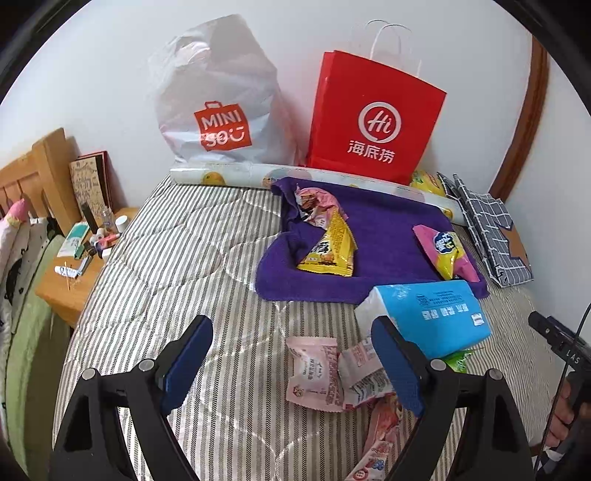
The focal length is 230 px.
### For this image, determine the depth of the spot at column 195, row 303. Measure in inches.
Around 9.1 inches.

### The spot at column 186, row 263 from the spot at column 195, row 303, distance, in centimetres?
It comes to 6.1 centimetres.

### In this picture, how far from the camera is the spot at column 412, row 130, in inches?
Roughly 13.6 inches.

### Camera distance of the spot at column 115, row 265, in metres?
The spot at column 115, row 265 sits about 0.239 metres away.

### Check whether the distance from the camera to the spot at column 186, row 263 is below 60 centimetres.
Yes.

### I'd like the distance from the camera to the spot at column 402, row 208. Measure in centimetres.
40.0 centimetres, roughly.

